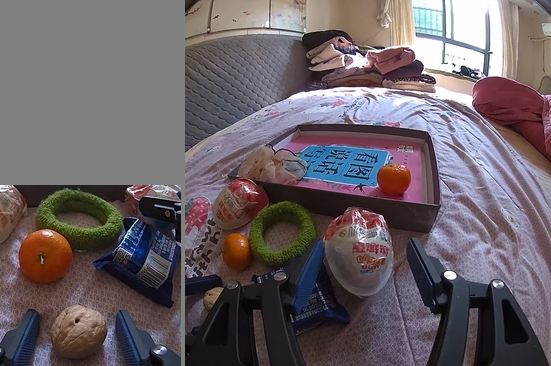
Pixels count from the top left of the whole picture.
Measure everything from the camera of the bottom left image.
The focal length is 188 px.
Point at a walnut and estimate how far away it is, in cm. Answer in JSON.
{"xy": [78, 331], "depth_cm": 9.5}
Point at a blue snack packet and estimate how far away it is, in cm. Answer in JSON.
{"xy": [143, 257], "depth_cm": 13.5}
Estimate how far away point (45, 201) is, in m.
0.162
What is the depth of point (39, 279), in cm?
12.7
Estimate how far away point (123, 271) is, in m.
0.138
